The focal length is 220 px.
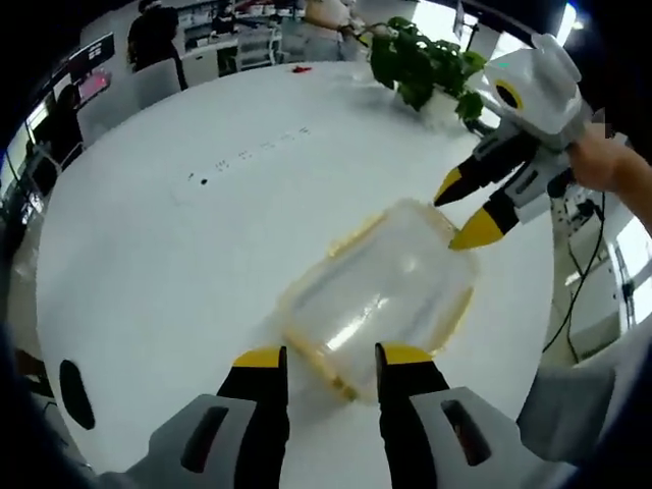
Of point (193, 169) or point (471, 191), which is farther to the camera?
point (193, 169)

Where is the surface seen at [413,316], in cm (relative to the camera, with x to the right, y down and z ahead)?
(9.0, 7.8, 21.9)

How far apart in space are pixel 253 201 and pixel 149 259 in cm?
16.2

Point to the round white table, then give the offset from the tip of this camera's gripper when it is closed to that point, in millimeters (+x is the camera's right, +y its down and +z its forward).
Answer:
(183, 265), offset (-167, -28, 82)

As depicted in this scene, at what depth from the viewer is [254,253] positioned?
0.754 ft

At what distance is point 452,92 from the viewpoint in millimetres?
392

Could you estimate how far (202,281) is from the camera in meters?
0.20

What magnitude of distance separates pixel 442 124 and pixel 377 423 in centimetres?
65.0

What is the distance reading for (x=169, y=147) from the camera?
1.021ft

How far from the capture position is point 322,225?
26.2 cm

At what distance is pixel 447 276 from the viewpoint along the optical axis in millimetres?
252

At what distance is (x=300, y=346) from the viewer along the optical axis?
0.608 feet

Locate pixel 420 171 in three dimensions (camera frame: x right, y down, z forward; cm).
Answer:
(16.4, -13.7, 36.1)

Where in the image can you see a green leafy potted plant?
(423, 66)

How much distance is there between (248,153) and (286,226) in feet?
0.55

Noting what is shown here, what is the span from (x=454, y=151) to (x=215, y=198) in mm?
539

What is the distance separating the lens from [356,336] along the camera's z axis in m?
0.20

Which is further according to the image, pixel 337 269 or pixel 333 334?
pixel 337 269

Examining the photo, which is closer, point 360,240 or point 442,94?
point 360,240
